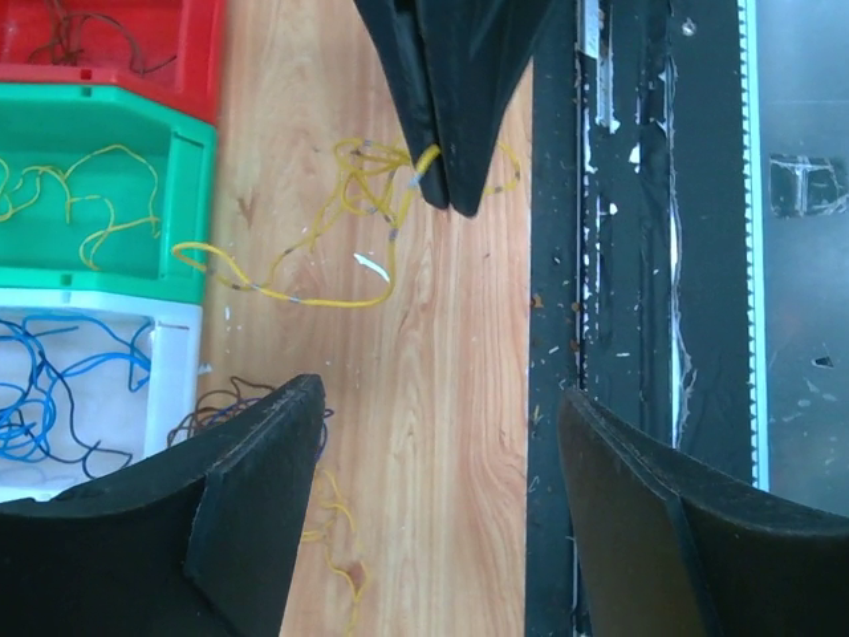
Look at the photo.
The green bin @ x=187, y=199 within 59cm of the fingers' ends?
yes
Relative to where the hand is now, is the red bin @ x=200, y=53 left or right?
left
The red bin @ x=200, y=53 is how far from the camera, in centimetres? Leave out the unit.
37.8
